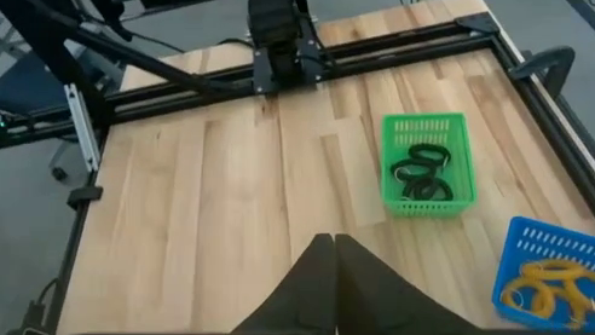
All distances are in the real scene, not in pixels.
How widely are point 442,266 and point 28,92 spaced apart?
1884 mm

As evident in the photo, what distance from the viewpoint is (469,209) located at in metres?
0.522

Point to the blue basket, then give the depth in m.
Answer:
(590, 242), 0.416 m

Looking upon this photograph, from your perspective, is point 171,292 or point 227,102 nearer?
point 171,292

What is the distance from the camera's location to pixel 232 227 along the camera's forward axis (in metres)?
0.574

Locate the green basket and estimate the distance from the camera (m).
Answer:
(427,122), 0.572 m

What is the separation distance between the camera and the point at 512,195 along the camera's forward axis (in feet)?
1.720

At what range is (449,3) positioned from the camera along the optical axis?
0.805m

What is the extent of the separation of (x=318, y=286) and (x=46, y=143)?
8.217 ft

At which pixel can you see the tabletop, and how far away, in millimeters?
(240, 207), 593 millimeters

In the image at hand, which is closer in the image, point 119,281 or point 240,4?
point 119,281

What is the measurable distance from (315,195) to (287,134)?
0.445ft

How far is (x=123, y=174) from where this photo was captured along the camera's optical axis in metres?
0.682

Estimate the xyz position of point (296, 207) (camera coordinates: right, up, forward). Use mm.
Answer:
(-1, -59, 575)

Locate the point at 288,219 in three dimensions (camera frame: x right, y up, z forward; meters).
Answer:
(-0.013, -0.076, 0.565)

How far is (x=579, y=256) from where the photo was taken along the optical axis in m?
0.437

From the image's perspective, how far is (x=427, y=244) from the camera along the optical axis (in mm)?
503

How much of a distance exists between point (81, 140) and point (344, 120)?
0.470 m

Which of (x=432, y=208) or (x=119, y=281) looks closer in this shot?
(x=432, y=208)

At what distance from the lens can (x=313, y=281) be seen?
0.243 ft
